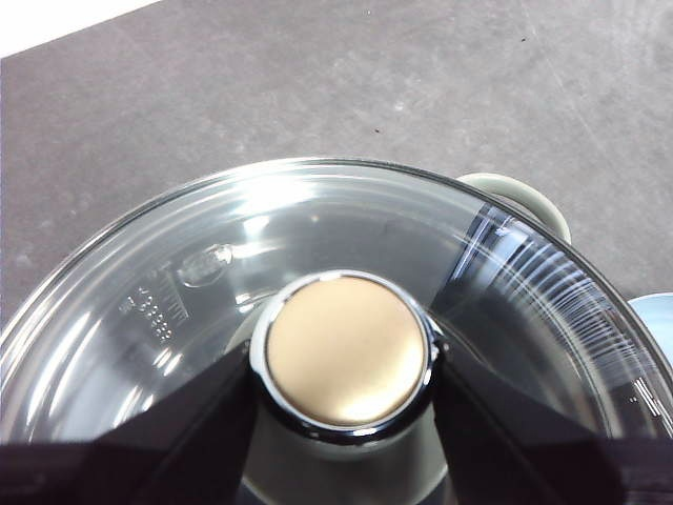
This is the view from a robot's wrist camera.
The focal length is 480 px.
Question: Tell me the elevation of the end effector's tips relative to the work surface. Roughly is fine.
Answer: 0.18 metres

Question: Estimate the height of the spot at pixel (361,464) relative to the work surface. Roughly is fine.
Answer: 0.19 metres

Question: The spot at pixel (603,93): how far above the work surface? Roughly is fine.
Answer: 0.00 metres

